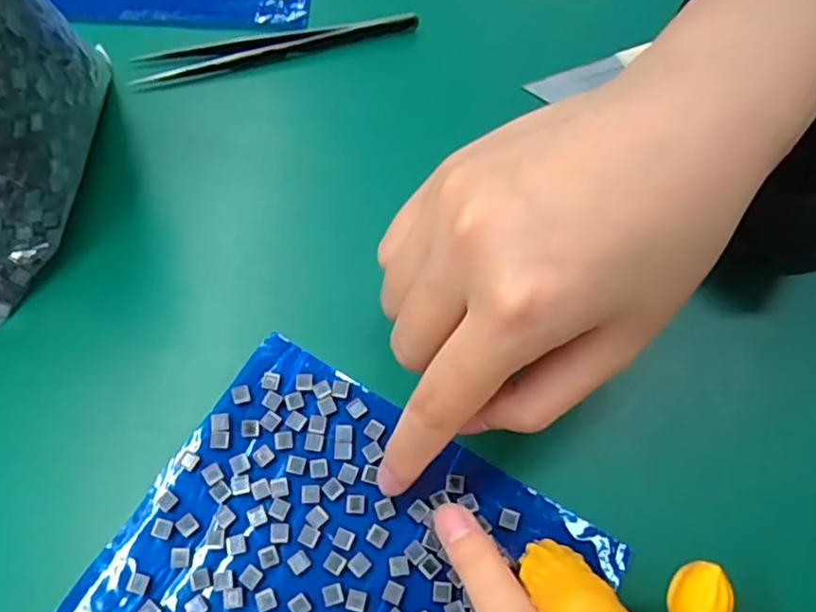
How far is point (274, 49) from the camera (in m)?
0.28
